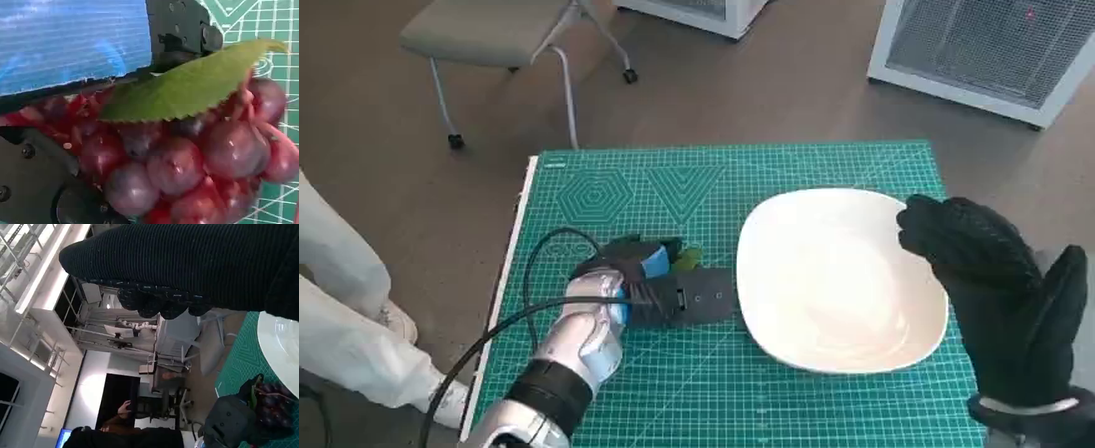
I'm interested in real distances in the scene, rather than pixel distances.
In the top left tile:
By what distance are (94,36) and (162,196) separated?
56 millimetres

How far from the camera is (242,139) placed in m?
0.099

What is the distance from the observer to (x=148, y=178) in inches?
3.89

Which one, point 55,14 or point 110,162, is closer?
point 55,14

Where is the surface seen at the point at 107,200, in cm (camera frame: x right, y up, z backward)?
(-1.3, -2.8, -9.8)

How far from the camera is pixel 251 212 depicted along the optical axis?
5.09 inches

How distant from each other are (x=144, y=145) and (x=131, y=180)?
1.3 cm

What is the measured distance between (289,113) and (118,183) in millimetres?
99

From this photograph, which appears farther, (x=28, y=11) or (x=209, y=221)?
(x=209, y=221)

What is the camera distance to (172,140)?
10.5 cm

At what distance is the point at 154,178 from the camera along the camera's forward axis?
0.099 m

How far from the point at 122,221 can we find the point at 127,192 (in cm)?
1.7

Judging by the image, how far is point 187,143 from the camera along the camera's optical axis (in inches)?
4.05

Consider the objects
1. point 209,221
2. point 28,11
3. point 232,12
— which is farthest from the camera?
point 232,12

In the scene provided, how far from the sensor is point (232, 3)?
0.216 metres

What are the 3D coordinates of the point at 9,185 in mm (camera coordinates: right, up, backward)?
(-34, -18, -77)

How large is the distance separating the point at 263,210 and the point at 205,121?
5.2 centimetres

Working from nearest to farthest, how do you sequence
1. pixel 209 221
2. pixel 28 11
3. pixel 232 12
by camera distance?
pixel 28 11, pixel 209 221, pixel 232 12

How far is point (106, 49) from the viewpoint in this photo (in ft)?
0.227

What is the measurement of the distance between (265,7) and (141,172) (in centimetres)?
15.7

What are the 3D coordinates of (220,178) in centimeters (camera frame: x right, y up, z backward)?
(2.3, -2.2, -10.3)

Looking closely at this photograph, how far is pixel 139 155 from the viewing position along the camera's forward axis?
4.08 inches
